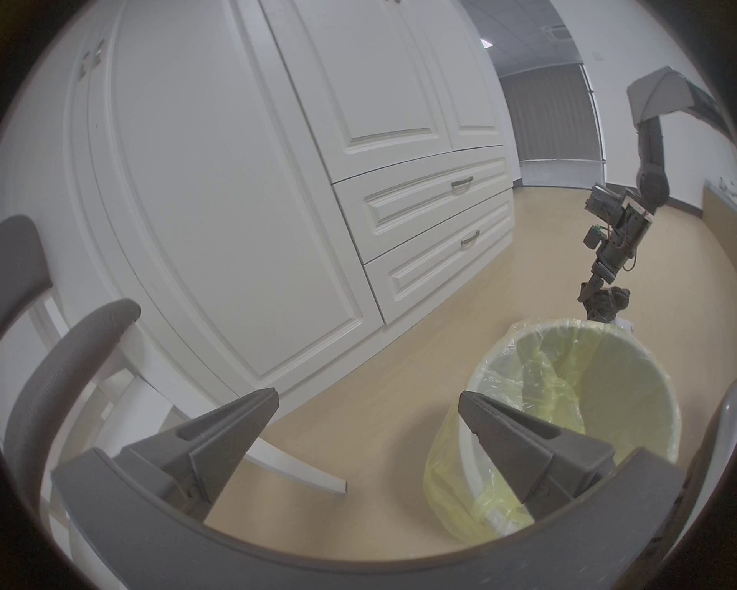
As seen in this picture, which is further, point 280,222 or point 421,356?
point 421,356

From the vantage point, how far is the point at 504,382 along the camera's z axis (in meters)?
0.18

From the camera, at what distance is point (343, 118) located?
31.6 centimetres

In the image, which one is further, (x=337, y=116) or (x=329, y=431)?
(x=329, y=431)

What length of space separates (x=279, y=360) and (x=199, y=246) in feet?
0.92

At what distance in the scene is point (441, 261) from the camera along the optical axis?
0.58m

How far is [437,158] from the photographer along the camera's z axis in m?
0.45

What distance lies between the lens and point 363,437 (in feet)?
1.22

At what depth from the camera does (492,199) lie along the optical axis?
0.63 metres

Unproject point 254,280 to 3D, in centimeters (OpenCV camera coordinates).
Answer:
(-21.1, -2.8, 33.8)

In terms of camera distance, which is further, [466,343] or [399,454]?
[466,343]

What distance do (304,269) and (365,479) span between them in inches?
16.79

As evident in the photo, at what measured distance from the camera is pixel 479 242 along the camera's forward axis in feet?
2.14

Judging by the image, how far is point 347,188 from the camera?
37.0cm

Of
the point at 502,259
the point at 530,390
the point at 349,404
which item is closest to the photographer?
the point at 530,390

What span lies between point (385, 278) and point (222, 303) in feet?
1.18

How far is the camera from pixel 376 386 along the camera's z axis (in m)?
0.47

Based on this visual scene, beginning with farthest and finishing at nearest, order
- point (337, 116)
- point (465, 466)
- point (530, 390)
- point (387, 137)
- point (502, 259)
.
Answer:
point (502, 259) → point (387, 137) → point (337, 116) → point (530, 390) → point (465, 466)

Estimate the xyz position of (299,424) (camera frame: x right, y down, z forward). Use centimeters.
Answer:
(-17.5, 32.7, 43.9)

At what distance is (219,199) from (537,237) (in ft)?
3.94

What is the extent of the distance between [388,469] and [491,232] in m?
0.82

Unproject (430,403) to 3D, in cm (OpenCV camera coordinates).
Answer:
(13.6, 23.3, 38.9)

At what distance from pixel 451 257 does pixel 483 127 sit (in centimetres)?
50.8
